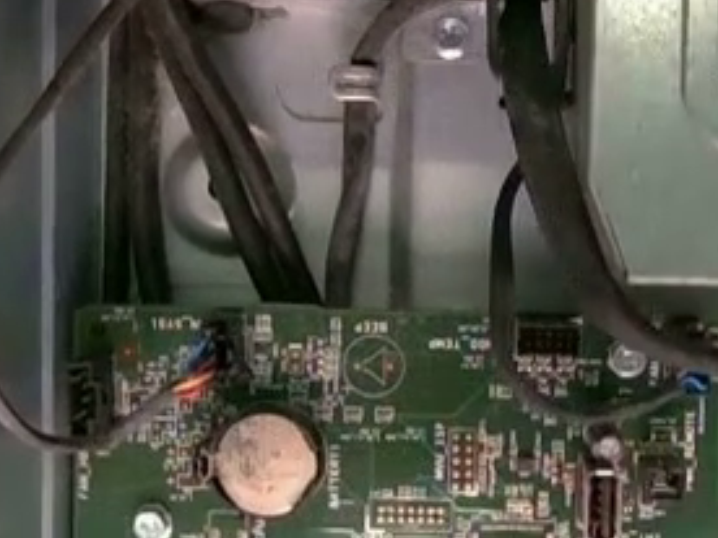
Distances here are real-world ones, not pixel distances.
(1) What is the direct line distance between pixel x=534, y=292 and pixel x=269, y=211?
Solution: 0.058 metres
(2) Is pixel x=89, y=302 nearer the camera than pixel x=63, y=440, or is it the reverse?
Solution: Pixel x=63, y=440
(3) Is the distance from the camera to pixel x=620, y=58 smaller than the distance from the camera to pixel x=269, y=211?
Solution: Yes
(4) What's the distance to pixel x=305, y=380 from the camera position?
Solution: 0.211 metres
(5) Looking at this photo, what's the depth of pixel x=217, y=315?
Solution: 0.212 metres
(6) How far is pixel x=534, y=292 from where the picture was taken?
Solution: 0.217 metres
